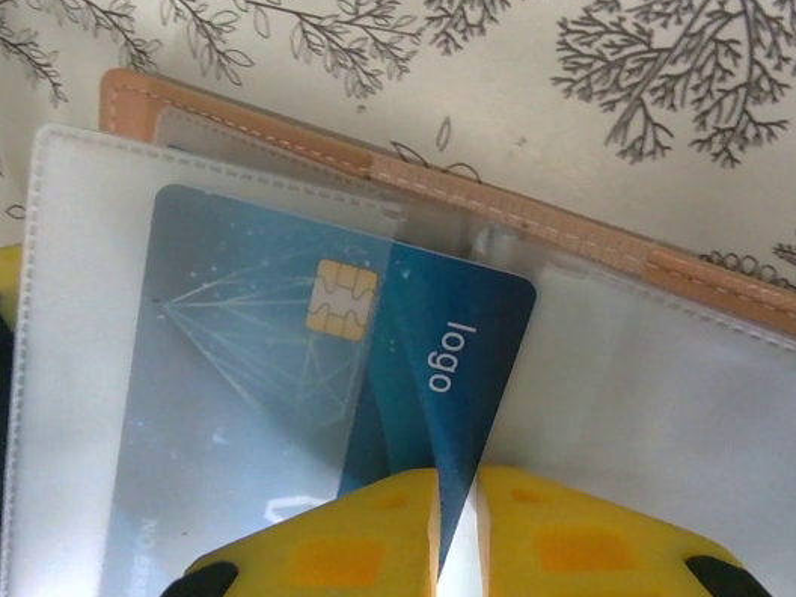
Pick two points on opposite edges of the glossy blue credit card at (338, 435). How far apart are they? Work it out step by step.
True size ≈ 5.7 cm
Opposite edges: (127, 406), (479, 456)
Size in the image = √((479 − 127)² + (456 − 406)²) = 356 px
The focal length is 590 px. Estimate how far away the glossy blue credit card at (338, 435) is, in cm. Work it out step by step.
Distance from the camera = focal length × true size ÷ size in the image = 590 × 5.7 ÷ 356 = 9.4 cm
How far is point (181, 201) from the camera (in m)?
0.088
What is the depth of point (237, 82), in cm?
10.5
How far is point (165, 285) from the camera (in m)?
0.090
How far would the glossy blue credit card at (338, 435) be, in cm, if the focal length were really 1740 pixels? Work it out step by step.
Distance from the camera = focal length × true size ÷ size in the image = 1740 × 5.7 ÷ 356 = 27.9 cm
